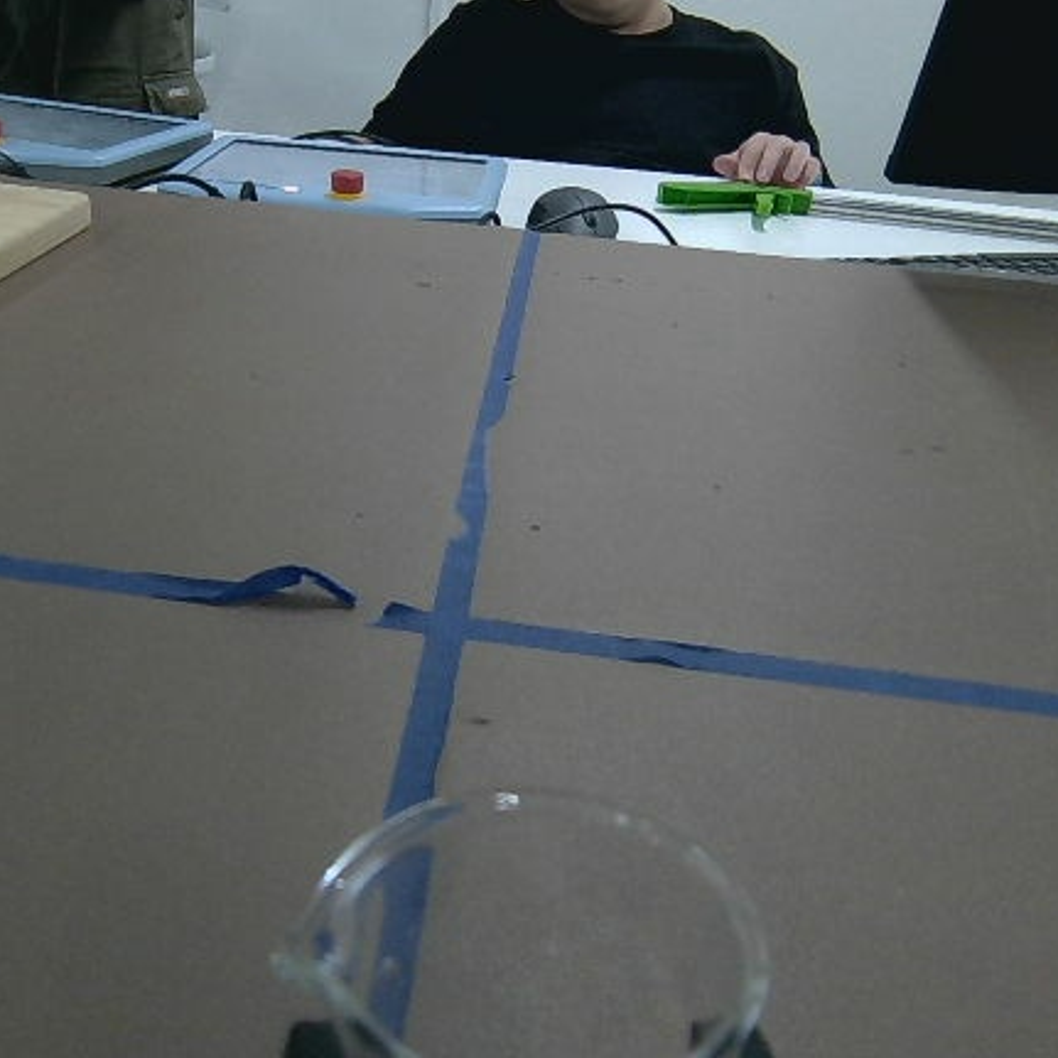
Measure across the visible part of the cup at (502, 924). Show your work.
Actual size ≈ 8.5 cm
Opposite edges: (298, 924), (757, 924)
Apparent size = 757 - 298 = 459 px
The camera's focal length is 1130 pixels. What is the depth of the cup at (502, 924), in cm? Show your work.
Distance from the camera = focal length × actual size / apparent size = 1130 × 8.5 / 459 = 20.9 cm
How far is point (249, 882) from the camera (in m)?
0.223
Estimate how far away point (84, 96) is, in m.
1.635
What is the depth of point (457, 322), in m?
0.515
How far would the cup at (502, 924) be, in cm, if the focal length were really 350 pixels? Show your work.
Distance from the camera = focal length × actual size / apparent size = 350 × 8.5 / 459 = 6.5 cm
